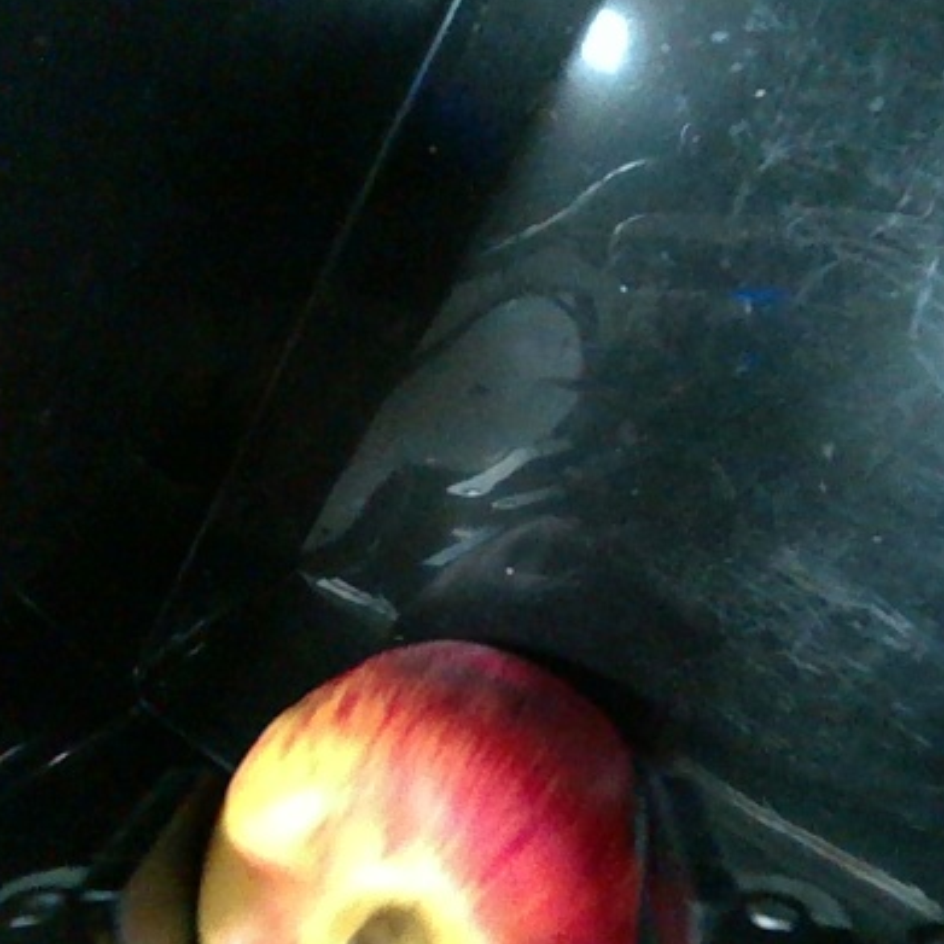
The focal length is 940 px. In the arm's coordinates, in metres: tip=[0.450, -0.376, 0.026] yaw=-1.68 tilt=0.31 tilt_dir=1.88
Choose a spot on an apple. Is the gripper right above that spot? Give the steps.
Apple: at (423, 870)
Spot straight below the gripper: (429, 849)
Gap right in the image ≈ 0.009 m
Gap up in the image ≈ 0.016 m, ignoring height (the point only appears below the landing spot because of the viewpoint)
Image right, in the arm's axes = (cos(yaw), sin(yaw)) = (cos(-1.68), sin(-1.68)) = (-0.109, -0.994)
Image up, in the arm's axes = (-sin(yaw), cos(yaw)) = (0.994, -0.109)
Move = gap right × image right + gap up × image up = 0.009 × (-0.109, -0.994) + 0.016 × (0.994, -0.109) = (0.015, -0.011) m
Target = tip + move = (0.450, -0.376) + (0.015, -0.011) = (0.465, -0.387) m
Length of the move = √(0.015² + (-0.011)²) = 0.019 m
Lined up (within 0.02 m)? 0.019 < 0.02, so yes
